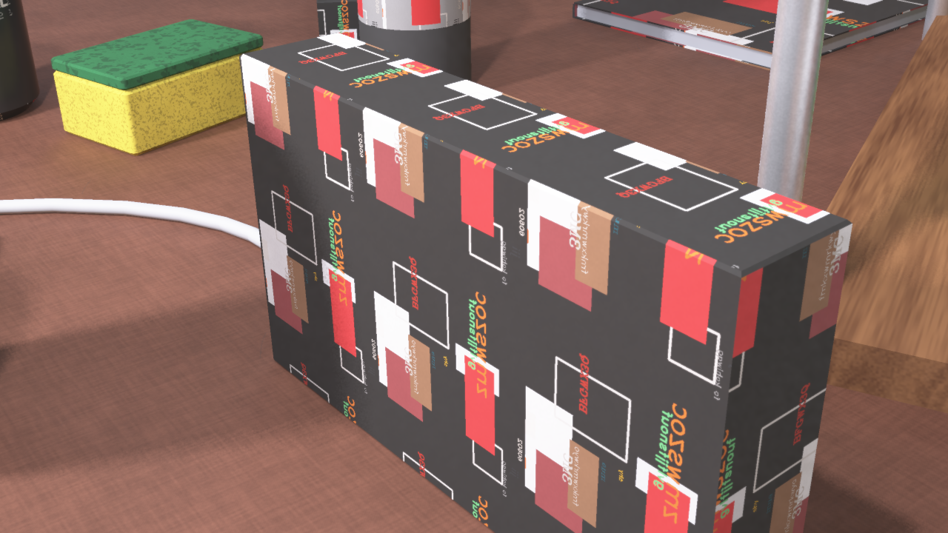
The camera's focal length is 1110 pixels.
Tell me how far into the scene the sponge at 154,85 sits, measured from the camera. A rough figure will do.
I'd estimate 524mm.
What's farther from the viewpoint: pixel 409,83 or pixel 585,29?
It's pixel 585,29.
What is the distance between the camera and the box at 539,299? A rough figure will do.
Around 243mm.
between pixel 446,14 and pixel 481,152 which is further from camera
Pixel 446,14 is the more distant one.
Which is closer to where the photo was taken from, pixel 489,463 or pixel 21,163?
That would be pixel 489,463.
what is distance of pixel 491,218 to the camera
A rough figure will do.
It's about 248mm away.
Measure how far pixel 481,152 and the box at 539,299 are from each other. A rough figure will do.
About 35mm, straight-line.
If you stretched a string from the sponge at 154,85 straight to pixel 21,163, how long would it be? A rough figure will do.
Just about 72mm.
